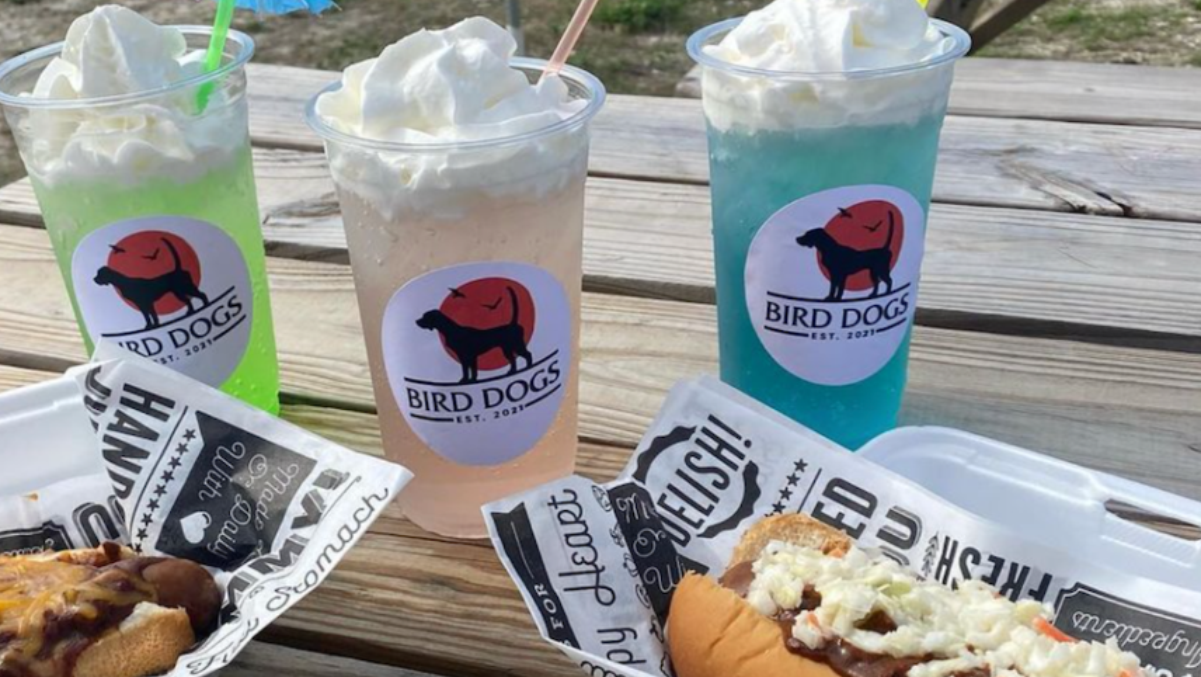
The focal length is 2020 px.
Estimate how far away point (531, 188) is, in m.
0.668
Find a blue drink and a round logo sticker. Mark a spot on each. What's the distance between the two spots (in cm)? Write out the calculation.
Blue drink: at (821, 232), depth ≈ 68.1 cm
Round logo sticker: at (836, 281), depth ≈ 68.8 cm
Difference across the image ≈ 1.7 cm
Depth difference = 68.8 - 68.1 = 0.7 cm
Distance = sqrt(difference across the image^2 + depth difference^2) = sqrt(1.7^2 + 0.7^2) = 1.8 cm
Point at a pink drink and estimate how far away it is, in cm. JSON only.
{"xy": [469, 305], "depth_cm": 66.9}
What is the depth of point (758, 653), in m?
0.632
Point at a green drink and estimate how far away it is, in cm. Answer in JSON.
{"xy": [149, 195], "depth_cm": 70.1}
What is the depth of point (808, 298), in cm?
69.2
